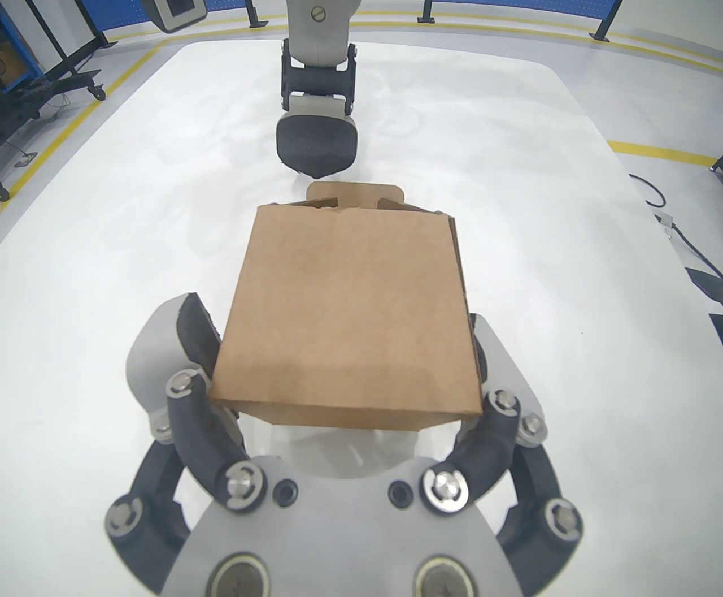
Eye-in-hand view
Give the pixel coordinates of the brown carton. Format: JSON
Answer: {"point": [349, 282]}
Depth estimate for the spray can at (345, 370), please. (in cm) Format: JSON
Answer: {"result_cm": null}
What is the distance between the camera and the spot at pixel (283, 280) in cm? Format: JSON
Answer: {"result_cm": 9.7}
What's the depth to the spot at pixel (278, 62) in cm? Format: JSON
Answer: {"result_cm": 36.9}
